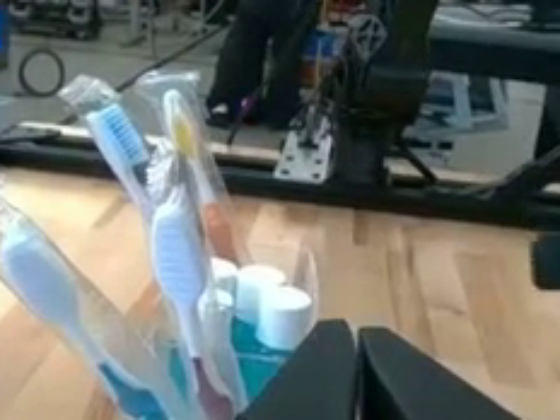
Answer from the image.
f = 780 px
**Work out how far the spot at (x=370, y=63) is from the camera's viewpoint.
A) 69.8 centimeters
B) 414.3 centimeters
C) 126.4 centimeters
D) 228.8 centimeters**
A

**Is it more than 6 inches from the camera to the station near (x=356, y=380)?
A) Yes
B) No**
B

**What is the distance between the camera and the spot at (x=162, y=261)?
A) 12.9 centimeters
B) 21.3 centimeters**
B

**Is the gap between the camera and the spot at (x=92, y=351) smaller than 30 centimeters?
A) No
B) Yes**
B

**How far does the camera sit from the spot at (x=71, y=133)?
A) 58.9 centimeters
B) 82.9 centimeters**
B

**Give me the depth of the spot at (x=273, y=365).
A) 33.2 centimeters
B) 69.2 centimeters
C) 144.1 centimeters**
A

